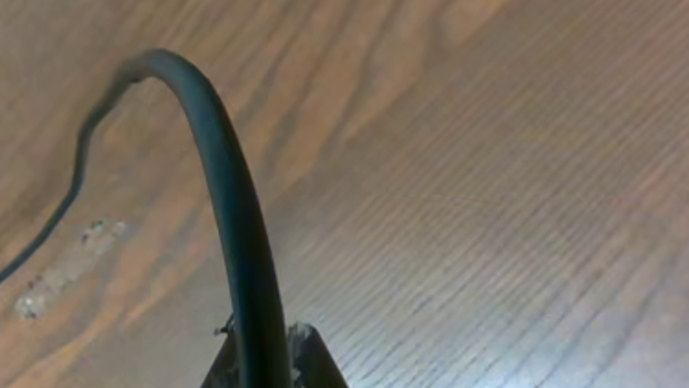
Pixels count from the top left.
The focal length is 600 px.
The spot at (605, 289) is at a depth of 0.31 metres.
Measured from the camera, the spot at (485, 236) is 0.31 metres away.
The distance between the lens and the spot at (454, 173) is 0.30 metres.
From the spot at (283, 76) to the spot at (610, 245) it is 0.18 metres.
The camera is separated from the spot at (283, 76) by 0.30 metres.
